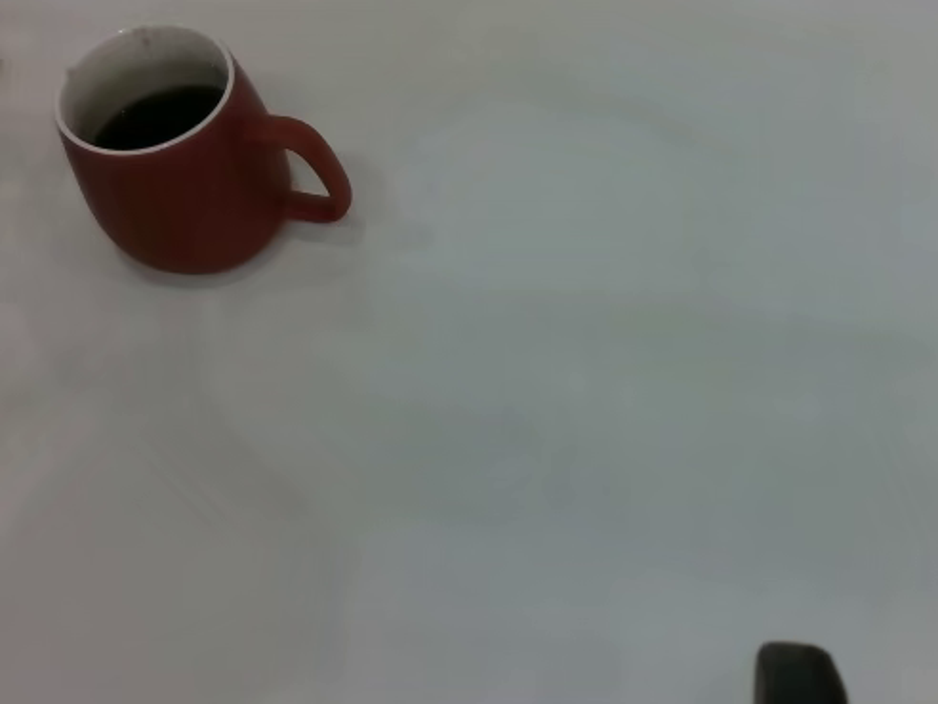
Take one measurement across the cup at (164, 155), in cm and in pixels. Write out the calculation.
Real span ≈ 9.7 cm
Edge pixels: (82, 194), (265, 109)
Span in pixels = √((265 − 82)² + (194 − 109)²) = 202 px
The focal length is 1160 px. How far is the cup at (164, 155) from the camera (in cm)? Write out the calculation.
Distance = focal length × real span / span in pixels = 1160 × 9.7 / 202 = 55.7 cm
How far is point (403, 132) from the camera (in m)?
0.636
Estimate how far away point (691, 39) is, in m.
0.670
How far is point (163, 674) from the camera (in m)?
0.489
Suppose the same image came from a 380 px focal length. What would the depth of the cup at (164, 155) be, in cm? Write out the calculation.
Distance = focal length × real span / span in pixels = 380 × 9.7 / 202 = 18.2 cm
